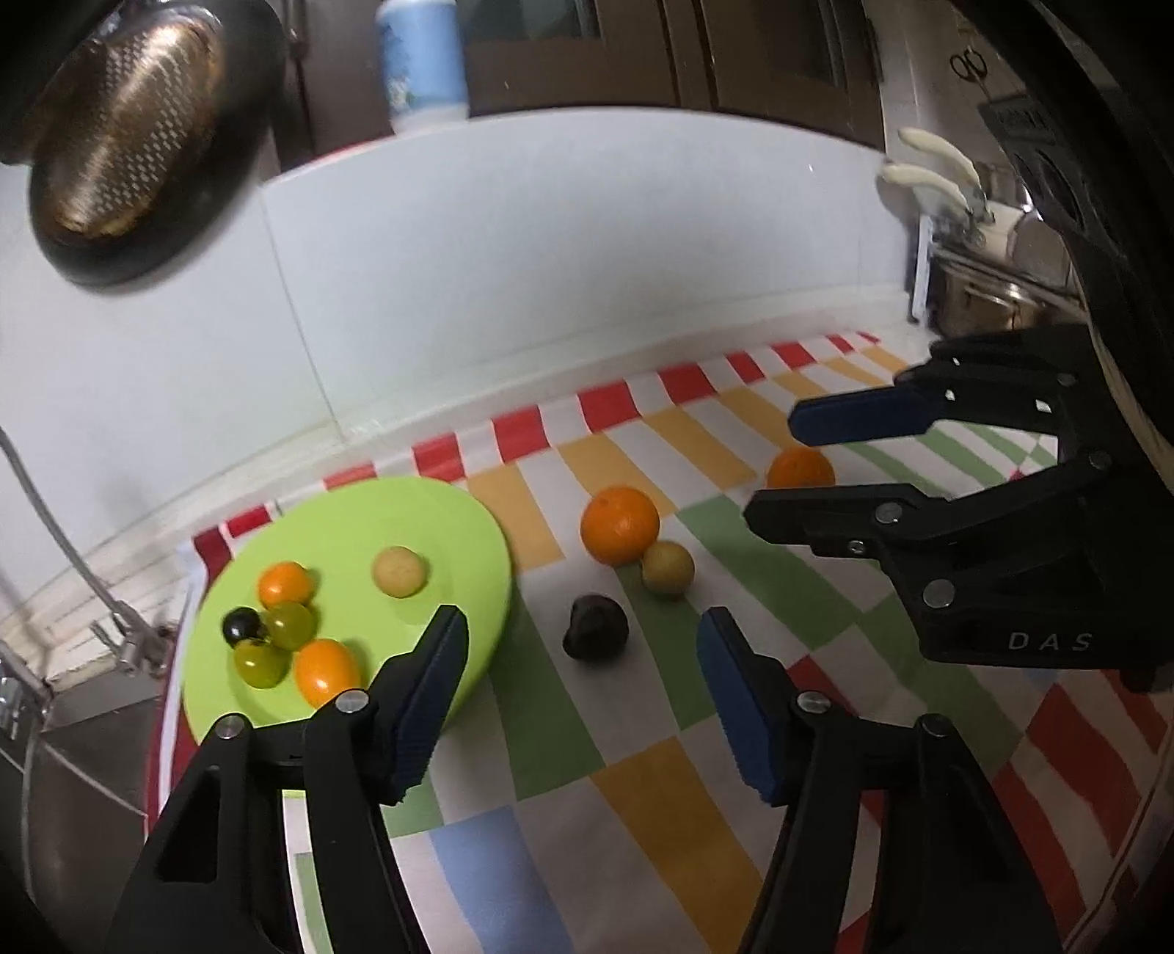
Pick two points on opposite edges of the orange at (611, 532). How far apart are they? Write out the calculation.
Real span ≈ 4.1 cm
Opposite edges: (591, 555), (646, 494)
Span in pixels = √((646 − 591)² + (555 − 494)²) = 82 px
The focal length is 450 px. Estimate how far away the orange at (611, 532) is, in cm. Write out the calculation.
Depth = focal length × real span ÷ span in pixels = 450 × 4.1 ÷ 82 = 22.5 cm
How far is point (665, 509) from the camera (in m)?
0.263
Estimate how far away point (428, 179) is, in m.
0.231
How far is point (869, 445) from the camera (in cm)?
28.4
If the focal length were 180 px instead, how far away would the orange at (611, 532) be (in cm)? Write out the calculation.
Depth = focal length × real span ÷ span in pixels = 180 × 4.1 ÷ 82 = 9.0 cm
